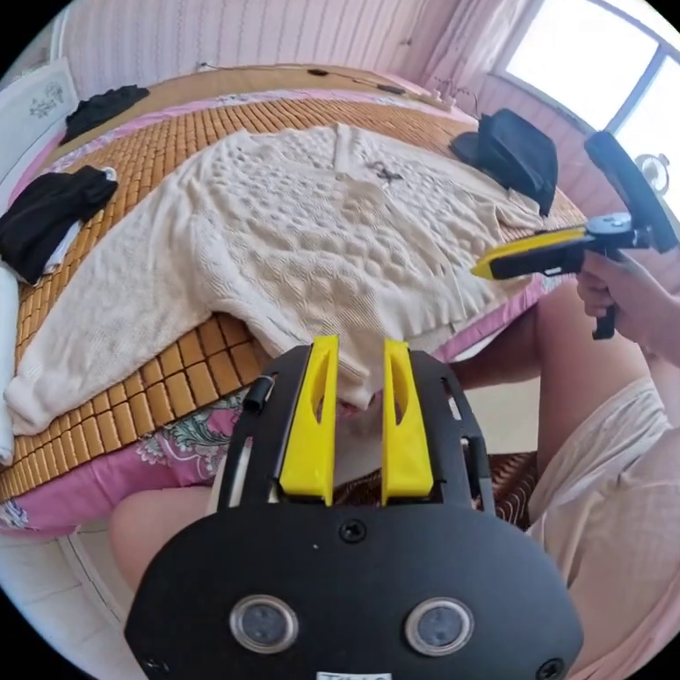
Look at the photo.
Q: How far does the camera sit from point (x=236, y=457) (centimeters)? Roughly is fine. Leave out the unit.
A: 7
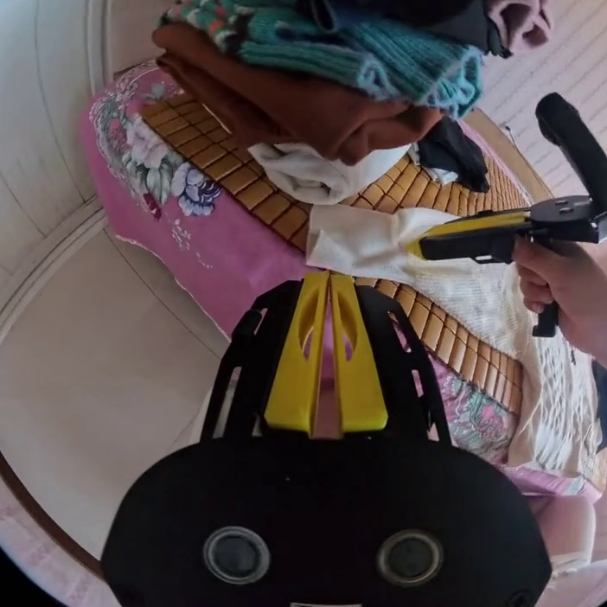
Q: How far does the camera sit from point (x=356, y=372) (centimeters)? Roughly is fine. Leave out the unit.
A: 8
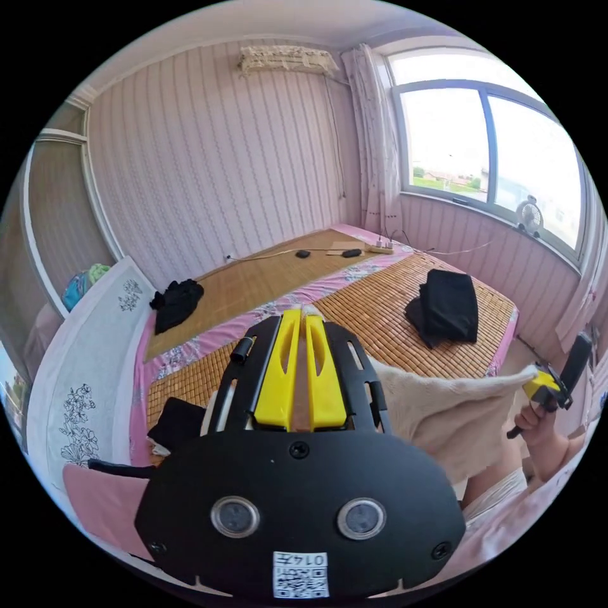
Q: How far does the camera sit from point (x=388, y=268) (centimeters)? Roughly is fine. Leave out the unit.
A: 114
